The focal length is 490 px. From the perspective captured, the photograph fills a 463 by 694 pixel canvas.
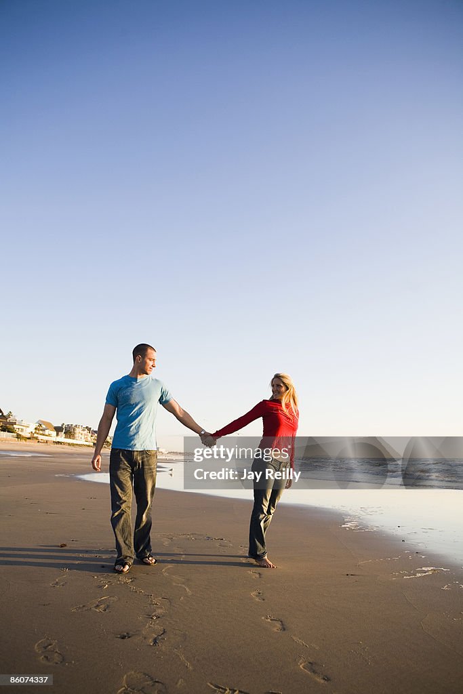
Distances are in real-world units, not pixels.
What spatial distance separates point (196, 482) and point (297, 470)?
1251cm

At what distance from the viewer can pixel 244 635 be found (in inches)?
117

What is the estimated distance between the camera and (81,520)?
22.4 feet

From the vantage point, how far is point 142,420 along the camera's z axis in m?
4.80

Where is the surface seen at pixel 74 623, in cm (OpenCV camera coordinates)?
(-96, 170, 300)

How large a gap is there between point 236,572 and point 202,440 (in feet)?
5.99

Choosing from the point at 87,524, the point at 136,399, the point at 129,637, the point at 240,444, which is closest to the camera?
the point at 129,637

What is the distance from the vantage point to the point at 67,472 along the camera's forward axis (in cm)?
1692

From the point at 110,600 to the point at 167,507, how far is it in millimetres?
5215

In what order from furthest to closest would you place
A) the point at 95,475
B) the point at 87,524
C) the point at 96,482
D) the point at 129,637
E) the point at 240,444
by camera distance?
the point at 240,444, the point at 95,475, the point at 96,482, the point at 87,524, the point at 129,637

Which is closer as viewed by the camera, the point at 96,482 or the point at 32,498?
the point at 32,498

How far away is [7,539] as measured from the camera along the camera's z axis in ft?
17.7

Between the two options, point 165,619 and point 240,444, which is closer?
point 165,619

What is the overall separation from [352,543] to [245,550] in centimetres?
142

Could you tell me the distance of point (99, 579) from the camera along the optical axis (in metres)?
4.03

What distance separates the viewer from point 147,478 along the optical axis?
4.76 meters

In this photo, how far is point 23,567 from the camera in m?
4.28

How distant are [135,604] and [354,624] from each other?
150cm

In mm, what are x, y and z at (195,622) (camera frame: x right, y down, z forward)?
(-232, 1776, 3143)

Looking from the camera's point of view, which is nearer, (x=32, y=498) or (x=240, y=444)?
(x=32, y=498)

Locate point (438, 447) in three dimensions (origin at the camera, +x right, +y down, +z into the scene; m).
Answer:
(23.79, 11.58, 56.09)

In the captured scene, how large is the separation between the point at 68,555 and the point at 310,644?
2.86 metres

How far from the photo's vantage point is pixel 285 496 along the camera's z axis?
1127cm
